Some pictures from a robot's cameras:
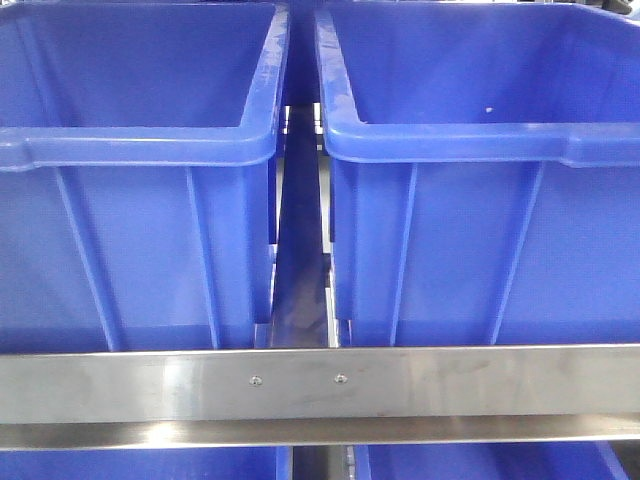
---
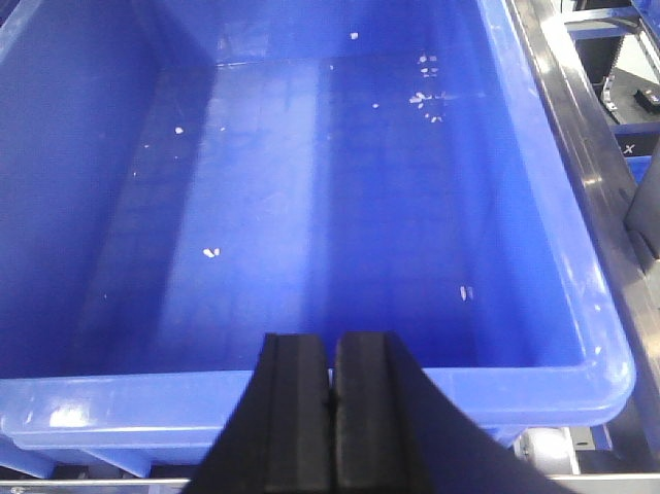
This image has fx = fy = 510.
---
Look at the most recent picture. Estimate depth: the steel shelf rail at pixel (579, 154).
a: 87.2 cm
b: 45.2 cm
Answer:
b
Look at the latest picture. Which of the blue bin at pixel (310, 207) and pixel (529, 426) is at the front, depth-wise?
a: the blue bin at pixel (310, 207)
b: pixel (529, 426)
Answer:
b
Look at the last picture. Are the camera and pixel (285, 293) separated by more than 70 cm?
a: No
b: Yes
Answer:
a
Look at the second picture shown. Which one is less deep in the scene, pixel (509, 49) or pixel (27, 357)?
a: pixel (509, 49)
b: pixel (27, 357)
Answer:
a
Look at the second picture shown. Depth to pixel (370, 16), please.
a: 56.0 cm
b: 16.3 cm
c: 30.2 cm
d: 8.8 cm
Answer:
a
